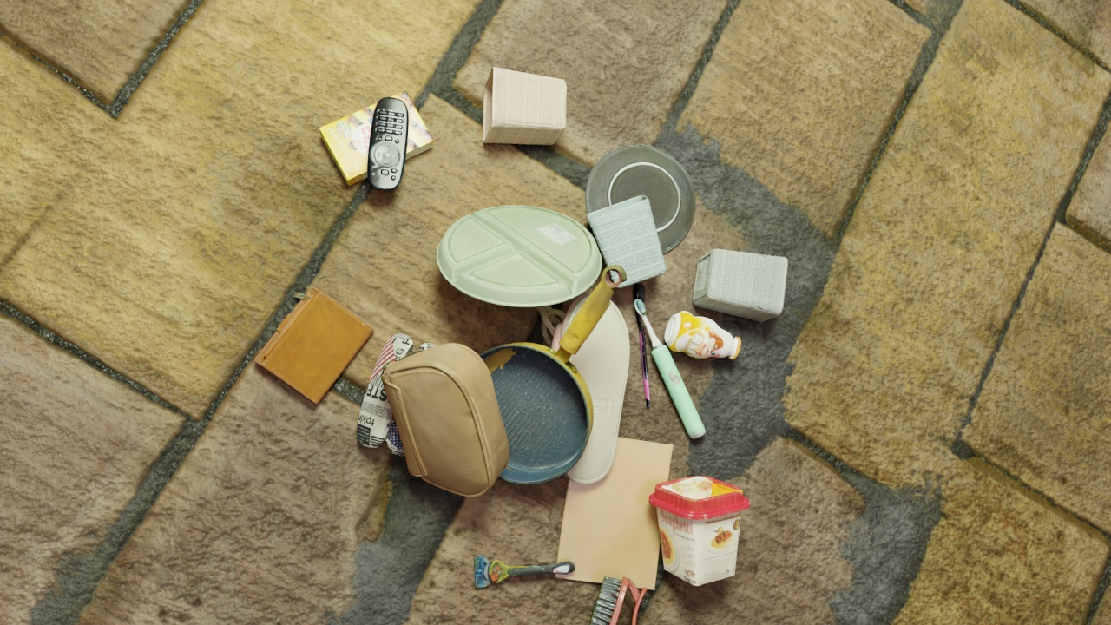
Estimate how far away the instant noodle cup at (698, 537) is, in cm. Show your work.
Edges: (698, 475), (697, 586)
Actual size ≈ 15.7 cm
Size in pixels = √((698 - 697)² + (586 - 475)²) = 111 px
Focal length ≈ 800 px
Distance = focal length · actual size / size in pixels = 800 · 15.7 / 111 = 113.2 cm
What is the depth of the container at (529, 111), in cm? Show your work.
Edges: (483, 106), (566, 106)
Actual size ≈ 12.3 cm
Size in pixels = 566 - 483 = 83 px
Distance = focal length · actual size / size in pixels = 800 · 12.3 / 83 = 118.6 cm
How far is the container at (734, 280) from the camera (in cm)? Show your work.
Edges: (694, 279), (785, 291)
Actual size ≈ 13.7 cm
Size in pixels = √((785 - 694)² + (291 - 279)²) = 92 px
Distance = focal length · actual size / size in pixels = 800 · 13.7 / 92 = 119.1 cm
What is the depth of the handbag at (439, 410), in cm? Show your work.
Edges: (427, 348), (471, 497)
Actual size ≈ 20.3 cm
Size in pixels = √((471 - 427)² + (497 - 348)²) = 155 px
Distance = focal length · actual size / size in pixels = 800 · 20.3 / 155 = 104.8 cm
